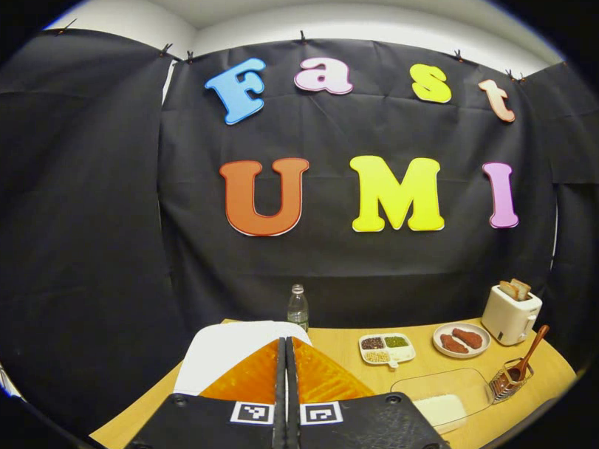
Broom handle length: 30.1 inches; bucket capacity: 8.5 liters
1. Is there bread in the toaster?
Yes, there is.
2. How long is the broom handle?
30.1 inches
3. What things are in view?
In view are colorful letters on a black curtain, a bottle, a sectioned dish, a plate of food, a toaster, a clear tray, a small holder with a wooden utensil, and a gripper on a table.
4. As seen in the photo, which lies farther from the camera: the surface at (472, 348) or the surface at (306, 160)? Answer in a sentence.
My answer is the surface at (306, 160).
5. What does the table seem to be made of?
The table seems to be made of light wood.
